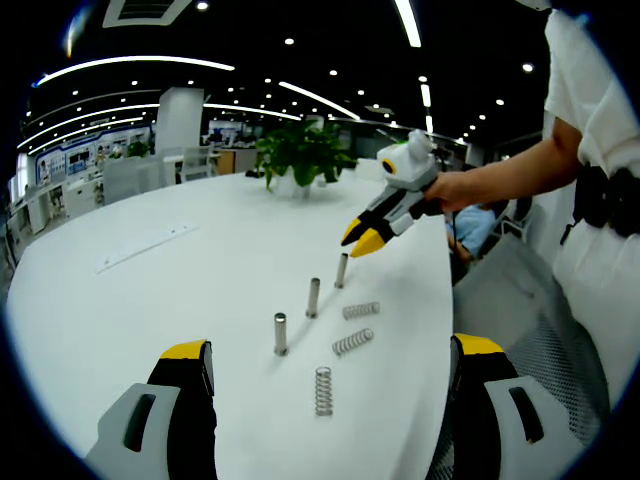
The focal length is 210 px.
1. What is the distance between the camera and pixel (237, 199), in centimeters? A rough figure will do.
approx. 70 cm
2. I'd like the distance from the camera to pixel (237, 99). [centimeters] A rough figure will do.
approx. 493 cm
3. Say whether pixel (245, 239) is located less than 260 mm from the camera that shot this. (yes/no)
no
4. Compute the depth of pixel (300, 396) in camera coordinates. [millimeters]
approx. 169 mm
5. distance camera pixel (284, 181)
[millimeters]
approx. 755 mm
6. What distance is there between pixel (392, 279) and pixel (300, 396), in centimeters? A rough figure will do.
approx. 27 cm
